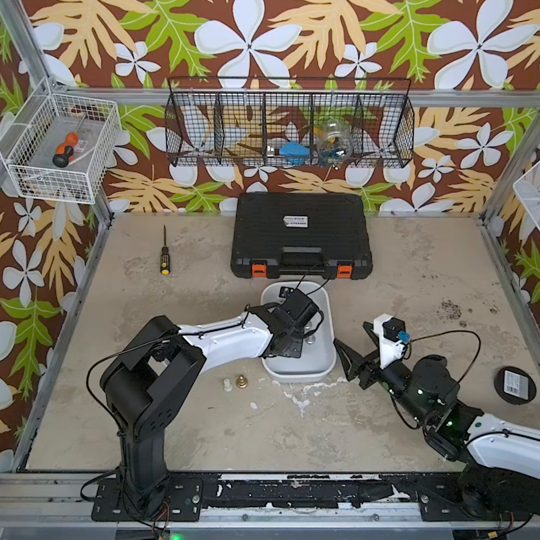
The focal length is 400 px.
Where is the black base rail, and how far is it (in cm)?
(436, 497), 72.7 cm
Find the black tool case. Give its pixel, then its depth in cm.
(285, 234), 110.4 cm
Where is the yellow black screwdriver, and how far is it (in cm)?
(165, 254), 111.2 cm
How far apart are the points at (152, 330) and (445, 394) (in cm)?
43.6
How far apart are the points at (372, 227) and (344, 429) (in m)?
0.594
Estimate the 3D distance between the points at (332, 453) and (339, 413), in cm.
8.2
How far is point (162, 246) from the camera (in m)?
1.144
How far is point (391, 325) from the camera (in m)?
0.680
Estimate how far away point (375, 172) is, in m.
1.157
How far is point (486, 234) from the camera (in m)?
1.238
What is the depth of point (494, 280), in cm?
108.7
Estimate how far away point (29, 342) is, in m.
0.894
